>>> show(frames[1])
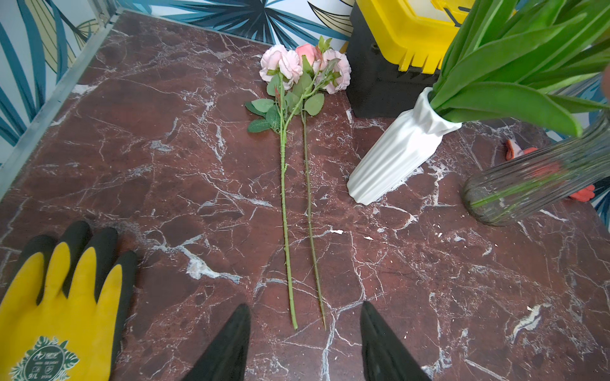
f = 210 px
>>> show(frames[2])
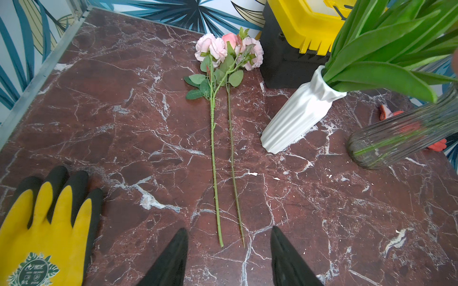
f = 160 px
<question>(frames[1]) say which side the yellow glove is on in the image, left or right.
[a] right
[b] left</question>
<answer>[b] left</answer>
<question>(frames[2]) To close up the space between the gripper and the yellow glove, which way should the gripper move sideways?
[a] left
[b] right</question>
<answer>[a] left</answer>
